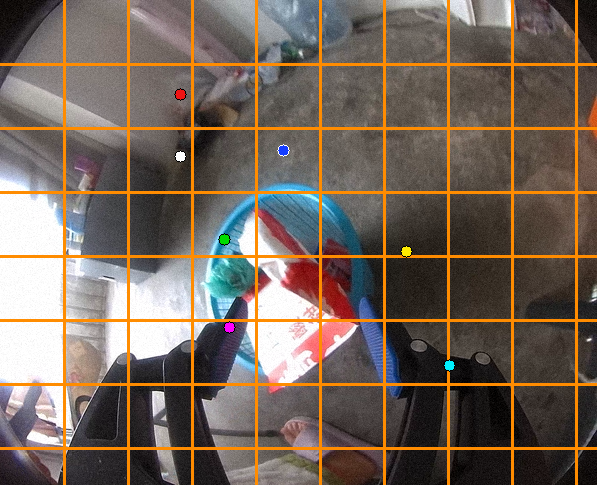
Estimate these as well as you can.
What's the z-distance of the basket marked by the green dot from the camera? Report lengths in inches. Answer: 14.0 inches
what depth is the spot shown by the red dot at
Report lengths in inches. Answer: 33.7 inches
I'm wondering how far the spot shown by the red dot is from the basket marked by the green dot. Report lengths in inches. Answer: 41.5 inches
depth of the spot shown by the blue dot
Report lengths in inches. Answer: 24.9 inches
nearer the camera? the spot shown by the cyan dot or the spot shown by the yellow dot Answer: the spot shown by the cyan dot
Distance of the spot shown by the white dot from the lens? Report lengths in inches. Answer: 39.9 inches
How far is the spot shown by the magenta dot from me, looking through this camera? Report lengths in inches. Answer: 3.6 inches
